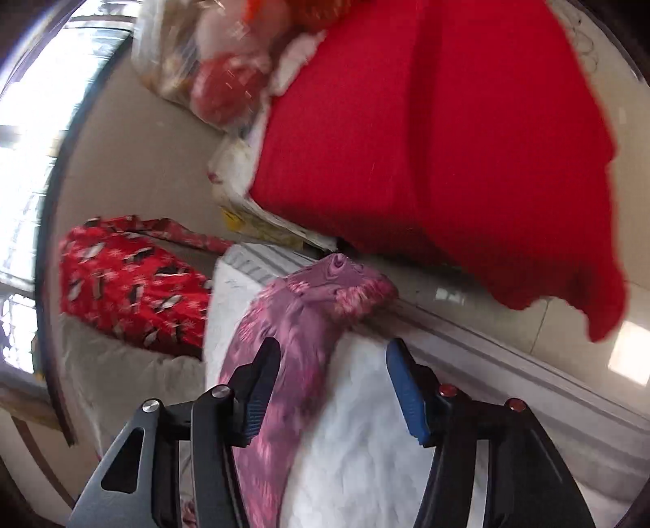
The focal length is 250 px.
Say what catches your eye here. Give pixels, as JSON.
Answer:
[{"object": "red blanket", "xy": [439, 134]}]

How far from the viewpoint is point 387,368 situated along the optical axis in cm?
11.8

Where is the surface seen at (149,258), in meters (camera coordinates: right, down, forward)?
(-0.306, -0.029, 0.349)

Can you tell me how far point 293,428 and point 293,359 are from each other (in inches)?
1.77

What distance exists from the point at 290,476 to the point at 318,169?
254mm

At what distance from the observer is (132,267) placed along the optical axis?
329 mm

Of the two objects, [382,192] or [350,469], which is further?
[382,192]

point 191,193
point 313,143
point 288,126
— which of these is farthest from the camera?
point 191,193

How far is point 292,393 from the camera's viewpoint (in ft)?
0.45

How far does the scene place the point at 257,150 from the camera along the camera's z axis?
33.8cm

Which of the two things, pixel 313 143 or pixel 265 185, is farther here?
pixel 265 185

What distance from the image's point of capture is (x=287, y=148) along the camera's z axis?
0.884ft

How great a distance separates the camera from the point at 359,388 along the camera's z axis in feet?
0.42

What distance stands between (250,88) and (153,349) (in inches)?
19.19

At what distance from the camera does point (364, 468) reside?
9.9 centimetres

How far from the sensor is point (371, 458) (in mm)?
99

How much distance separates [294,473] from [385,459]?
2.97 inches

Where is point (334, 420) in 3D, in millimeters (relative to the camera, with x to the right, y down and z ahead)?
(4, 80, 123)
